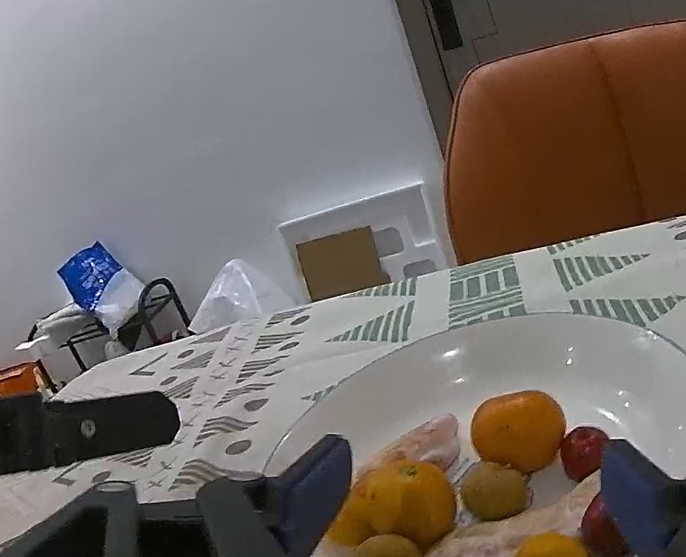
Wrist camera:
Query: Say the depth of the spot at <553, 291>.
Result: 417 millimeters.
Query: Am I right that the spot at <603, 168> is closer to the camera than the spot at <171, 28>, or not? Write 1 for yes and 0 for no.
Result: 1
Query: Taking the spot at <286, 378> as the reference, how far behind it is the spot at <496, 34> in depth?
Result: 1083 millimeters.
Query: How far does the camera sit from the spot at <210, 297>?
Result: 1807 millimeters.
